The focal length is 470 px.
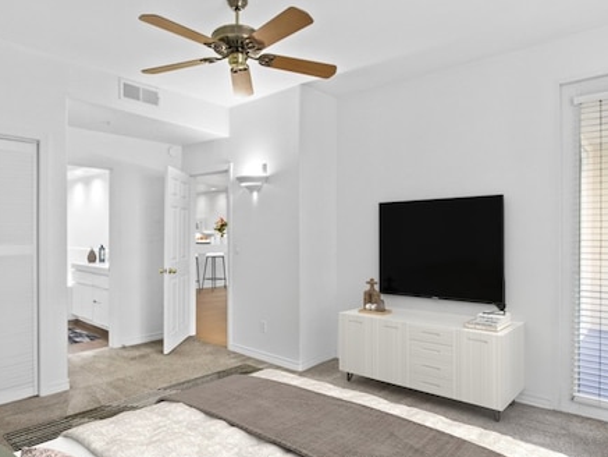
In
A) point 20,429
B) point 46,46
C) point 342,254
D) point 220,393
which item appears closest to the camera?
point 220,393

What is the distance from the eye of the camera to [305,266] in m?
4.40

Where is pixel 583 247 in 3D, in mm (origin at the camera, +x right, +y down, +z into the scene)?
(1955, 134, 3327)

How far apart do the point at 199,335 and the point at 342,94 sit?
132 inches

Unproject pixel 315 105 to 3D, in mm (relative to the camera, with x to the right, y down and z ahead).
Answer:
(105, -1189, 4568)

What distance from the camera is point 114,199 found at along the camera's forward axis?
5176 mm

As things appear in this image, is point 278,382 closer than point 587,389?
Yes

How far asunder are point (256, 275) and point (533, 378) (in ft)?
8.59

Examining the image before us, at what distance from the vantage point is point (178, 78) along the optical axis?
4.20 metres

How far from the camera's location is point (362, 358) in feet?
12.7

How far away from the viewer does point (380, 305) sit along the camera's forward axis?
13.0 ft

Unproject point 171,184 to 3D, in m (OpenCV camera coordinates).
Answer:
(-1.43, -0.47, 5.04)

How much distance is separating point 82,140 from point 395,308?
357 cm

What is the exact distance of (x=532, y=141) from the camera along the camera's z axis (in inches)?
138

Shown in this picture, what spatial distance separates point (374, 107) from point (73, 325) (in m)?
4.90

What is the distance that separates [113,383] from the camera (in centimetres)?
387

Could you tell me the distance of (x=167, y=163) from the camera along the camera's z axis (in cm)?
561

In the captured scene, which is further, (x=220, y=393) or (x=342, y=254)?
(x=342, y=254)

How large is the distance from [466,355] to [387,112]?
7.37 ft

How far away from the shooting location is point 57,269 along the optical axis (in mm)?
3672

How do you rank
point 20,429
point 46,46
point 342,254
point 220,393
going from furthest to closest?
point 342,254
point 46,46
point 20,429
point 220,393

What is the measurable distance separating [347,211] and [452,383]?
194cm

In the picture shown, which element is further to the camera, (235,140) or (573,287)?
(235,140)
